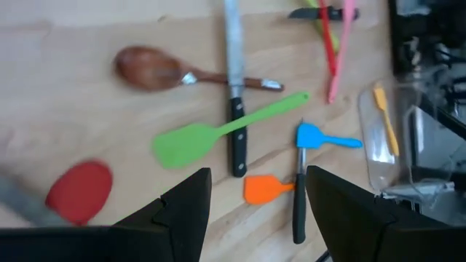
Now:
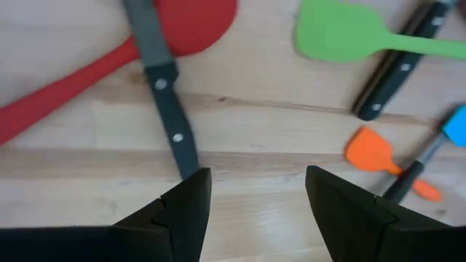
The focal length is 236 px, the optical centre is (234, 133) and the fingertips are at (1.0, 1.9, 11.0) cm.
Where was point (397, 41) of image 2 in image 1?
[223, 129]
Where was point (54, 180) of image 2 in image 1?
out of view
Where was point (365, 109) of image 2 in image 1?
[235, 171]
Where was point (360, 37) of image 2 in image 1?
[200, 140]
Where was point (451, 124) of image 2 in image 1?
[299, 140]
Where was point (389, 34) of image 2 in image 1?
[216, 129]
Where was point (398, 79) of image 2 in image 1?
[242, 144]
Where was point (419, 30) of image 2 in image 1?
[233, 116]
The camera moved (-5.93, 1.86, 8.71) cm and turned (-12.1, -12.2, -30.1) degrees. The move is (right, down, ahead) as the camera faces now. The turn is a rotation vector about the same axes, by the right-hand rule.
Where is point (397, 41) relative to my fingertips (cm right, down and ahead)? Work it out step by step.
In image 1: (223, 129)
Lens distortion: small
Without the rotation = (223, 129) rotated by (12.1, 12.2, 30.1) degrees = (289, 88)
Shift in x = 289 − 397 = -108 px
Pixels from centre = 289 − 234 = 55 px
Depth = (focal length × move right − pixels from centre × move ahead) ÷ shift = (236 × (-5.93) − 55 × 8.71) ÷ (-108) = (-1399.48 − 479.05) ÷ (-108) = -1878.53 ÷ (-108) = 17.4 cm
Right of the camera = (x − centre x) × depth ÷ focal length = (397 − 234) × 17.4 ÷ 236 = 12.0 cm
Down from the camera = (y − centre y) × depth ÷ focal length = (41 − 133) × 17.4 ÷ 236 = -6.8 cm
From the fingertips = (right, down, depth) − fingertips = (12.0, -6.8, 17.4) − (1.0, 1.9, 11.0) = (11.0, -8.7, 6.4) cm
Would the fingertips close on that exact spot? no
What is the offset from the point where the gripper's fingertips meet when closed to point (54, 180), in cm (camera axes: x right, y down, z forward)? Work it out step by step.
In image 1: out of view, so can't triangulate
Depth ≈ 16.6 cm
Right of the camera ≈ -12.9 cm
Down from the camera ≈ 3.3 cm
From the fingertips = (right, down, depth) − fingertips = (-12.9, 3.3, 16.6) − (1.0, 1.9, 11.0) = (-13.9, 1.4, 5.6) cm
Would the fingertips close on that exact spot? no
